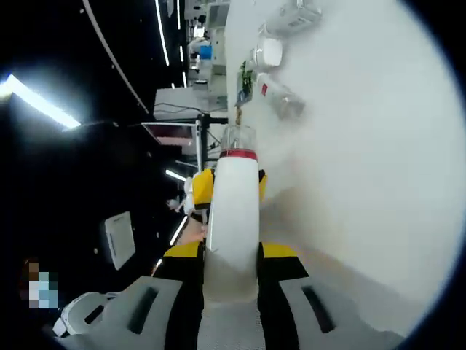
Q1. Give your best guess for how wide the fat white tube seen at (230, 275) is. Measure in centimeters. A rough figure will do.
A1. 3 centimeters

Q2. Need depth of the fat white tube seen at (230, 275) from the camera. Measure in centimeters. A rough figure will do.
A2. 9 centimeters

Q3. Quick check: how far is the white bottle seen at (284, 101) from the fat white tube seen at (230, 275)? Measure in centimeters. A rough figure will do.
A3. 15 centimeters

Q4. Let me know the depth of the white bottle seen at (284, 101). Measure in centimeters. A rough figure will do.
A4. 13 centimeters

